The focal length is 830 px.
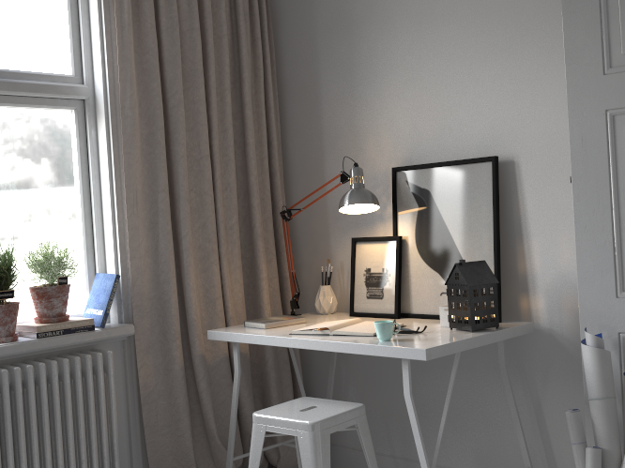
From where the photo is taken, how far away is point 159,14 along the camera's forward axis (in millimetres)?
3437

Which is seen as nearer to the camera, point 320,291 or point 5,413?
point 5,413

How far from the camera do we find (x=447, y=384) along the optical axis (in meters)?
3.37

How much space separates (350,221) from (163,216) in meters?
0.83

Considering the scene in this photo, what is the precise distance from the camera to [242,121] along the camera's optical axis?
3.78 meters

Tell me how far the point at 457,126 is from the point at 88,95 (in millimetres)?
1499

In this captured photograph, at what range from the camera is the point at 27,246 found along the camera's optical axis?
3242 mm

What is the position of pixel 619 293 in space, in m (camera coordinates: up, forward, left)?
(-0.19, 2.70, -0.99)

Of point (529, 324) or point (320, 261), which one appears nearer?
point (529, 324)

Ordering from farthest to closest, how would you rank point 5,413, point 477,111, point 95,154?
1. point 95,154
2. point 477,111
3. point 5,413

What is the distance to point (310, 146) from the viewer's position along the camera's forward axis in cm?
383

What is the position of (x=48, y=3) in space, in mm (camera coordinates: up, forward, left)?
(934, 3338, 1069)

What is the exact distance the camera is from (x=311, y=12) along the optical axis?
12.4 feet

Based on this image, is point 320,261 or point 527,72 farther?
point 320,261

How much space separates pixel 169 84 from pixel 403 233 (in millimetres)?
1146

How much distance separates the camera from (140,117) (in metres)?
3.38

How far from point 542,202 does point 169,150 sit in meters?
1.51

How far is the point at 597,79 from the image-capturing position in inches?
107

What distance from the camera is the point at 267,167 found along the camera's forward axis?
12.5 feet

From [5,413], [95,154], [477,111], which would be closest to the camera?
[5,413]

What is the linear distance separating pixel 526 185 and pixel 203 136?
53.7 inches

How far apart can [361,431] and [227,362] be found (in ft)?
2.80

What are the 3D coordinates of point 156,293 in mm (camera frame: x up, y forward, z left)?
(-243, 3406, 643)
